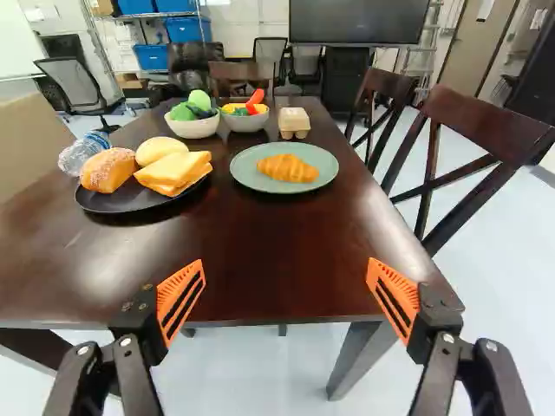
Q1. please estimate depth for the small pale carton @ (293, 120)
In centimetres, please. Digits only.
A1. 61.7

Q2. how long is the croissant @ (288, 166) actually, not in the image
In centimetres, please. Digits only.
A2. 13.3

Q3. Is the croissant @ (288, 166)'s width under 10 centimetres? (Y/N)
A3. Y

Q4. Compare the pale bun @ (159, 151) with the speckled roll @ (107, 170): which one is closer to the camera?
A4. speckled roll

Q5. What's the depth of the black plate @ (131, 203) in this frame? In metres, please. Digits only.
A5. 0.392

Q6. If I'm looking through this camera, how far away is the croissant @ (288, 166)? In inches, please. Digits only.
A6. 17.3

